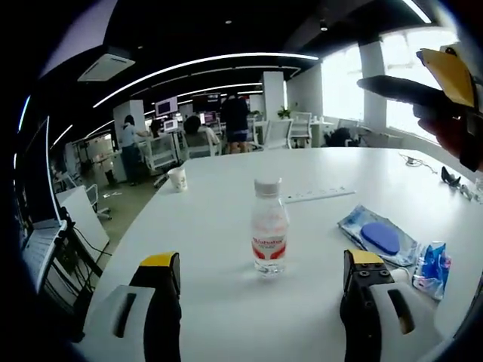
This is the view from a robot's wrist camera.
Question: Give me the depth of the white paper cup @ 176,175.
Answer: approximately 536 millimeters

Question: Do you know how wide the bottle @ 269,213 is?
Answer: approximately 45 millimeters

Question: the small blue-white packet @ 361,216 vs the bottle @ 269,213, which is further away
Answer: the small blue-white packet

